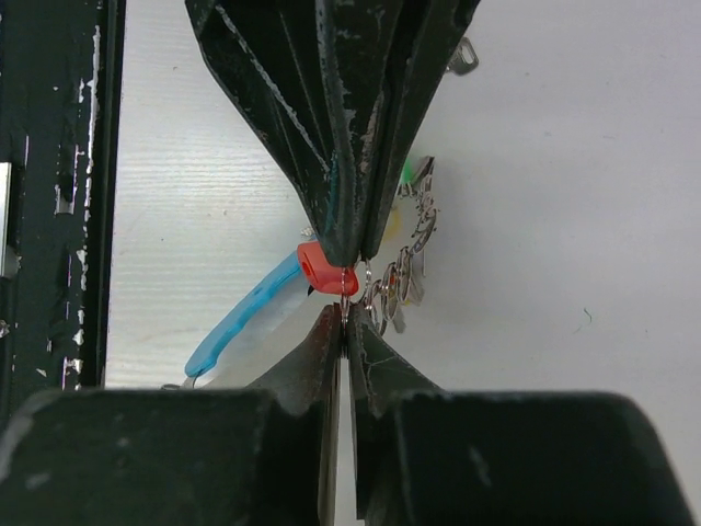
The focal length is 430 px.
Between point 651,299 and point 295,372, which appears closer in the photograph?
point 295,372

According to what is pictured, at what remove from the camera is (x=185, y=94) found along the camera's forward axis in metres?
0.272

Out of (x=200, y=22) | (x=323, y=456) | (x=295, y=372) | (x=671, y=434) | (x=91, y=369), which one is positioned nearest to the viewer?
(x=323, y=456)

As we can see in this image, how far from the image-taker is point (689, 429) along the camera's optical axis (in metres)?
0.278

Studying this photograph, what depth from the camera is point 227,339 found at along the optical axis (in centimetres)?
25.8

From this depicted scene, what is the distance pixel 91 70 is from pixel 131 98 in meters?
0.030

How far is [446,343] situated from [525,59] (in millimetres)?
199

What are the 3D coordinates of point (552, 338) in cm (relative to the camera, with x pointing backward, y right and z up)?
(-27.6, 13.1, -4.8)

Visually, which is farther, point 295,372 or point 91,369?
point 91,369

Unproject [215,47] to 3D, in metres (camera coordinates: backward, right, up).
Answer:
(-0.117, -0.037, 0.060)

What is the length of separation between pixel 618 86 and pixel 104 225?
353 mm

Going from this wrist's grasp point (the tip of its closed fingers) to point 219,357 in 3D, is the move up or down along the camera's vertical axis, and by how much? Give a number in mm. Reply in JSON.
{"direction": "down", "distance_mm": 41}

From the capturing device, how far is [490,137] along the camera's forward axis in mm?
284

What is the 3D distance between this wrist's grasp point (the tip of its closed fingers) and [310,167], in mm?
53

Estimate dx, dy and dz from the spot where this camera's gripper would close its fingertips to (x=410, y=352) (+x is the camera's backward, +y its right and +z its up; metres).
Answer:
(-0.120, 0.040, -0.038)

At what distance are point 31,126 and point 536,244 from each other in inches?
12.93

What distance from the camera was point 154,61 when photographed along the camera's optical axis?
10.72 inches

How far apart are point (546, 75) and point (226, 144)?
0.220m

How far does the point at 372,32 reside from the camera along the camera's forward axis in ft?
0.259

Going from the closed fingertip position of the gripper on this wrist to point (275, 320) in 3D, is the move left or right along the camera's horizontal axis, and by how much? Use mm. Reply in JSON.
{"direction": "left", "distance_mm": 45}

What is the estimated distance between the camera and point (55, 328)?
25.5 centimetres

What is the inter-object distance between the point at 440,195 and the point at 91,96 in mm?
230

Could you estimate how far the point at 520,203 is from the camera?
0.282 meters

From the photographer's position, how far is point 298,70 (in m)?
0.106

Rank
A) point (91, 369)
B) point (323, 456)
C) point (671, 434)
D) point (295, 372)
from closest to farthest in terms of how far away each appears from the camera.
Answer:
point (323, 456) → point (295, 372) → point (91, 369) → point (671, 434)

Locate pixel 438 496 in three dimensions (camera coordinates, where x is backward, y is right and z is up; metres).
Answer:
(-0.029, 0.006, -0.016)

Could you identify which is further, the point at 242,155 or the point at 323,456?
the point at 242,155
